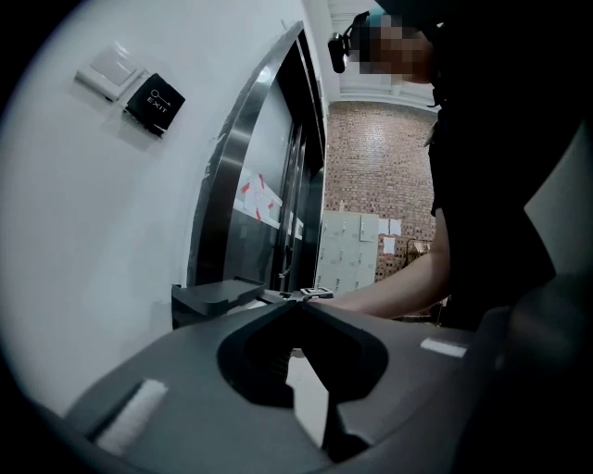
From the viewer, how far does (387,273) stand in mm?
2028
